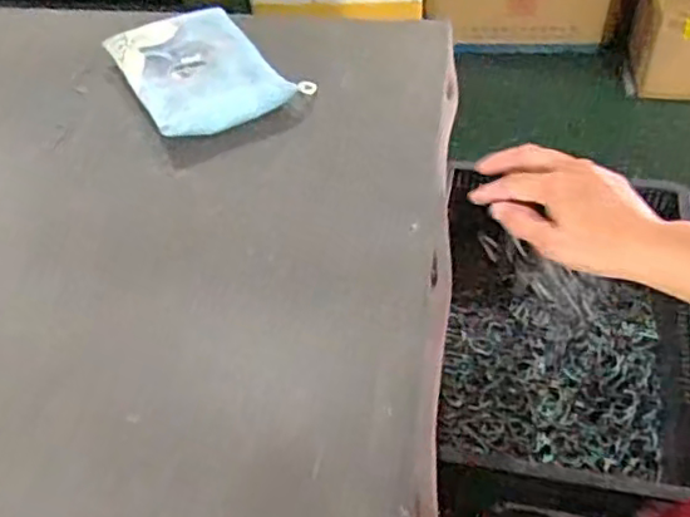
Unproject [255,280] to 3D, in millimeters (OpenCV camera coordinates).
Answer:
(-65, 16, 550)

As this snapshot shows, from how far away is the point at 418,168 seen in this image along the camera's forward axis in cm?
59.8

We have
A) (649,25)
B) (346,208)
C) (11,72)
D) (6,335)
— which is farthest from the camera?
(649,25)

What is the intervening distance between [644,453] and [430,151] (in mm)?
346

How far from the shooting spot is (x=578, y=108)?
4.965 feet

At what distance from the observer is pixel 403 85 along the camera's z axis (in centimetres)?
66.8

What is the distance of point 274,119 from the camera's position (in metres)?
0.62

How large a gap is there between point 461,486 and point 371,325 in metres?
0.16

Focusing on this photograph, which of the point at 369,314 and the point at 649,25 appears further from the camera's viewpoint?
the point at 649,25

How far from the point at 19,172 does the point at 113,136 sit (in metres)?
0.09

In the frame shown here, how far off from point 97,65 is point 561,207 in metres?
0.44

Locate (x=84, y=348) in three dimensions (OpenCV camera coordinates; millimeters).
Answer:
(-177, 61, 514)

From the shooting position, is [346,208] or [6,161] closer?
[346,208]

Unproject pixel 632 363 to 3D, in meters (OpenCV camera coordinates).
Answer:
(0.280, 0.101, 0.746)

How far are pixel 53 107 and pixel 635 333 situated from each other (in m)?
0.60

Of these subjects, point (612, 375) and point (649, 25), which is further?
point (649, 25)

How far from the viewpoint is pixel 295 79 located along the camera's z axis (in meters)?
0.65

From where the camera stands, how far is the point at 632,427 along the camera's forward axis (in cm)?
71.5

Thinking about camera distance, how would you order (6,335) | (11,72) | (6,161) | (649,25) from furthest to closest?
(649,25) → (11,72) → (6,161) → (6,335)

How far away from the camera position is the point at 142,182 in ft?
1.99

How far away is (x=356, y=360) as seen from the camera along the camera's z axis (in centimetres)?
49.7

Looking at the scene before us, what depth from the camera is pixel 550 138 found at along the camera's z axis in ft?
5.16

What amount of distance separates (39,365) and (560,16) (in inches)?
54.60
